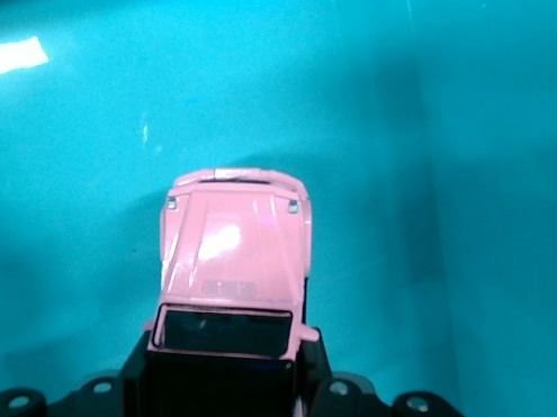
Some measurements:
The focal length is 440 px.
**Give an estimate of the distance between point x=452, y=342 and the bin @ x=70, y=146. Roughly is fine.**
21 centimeters.

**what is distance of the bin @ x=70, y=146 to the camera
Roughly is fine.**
18 centimeters.

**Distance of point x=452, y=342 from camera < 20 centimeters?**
No.

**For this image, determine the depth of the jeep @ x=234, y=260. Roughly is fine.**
14 centimeters.

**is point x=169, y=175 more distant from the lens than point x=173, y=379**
Yes.

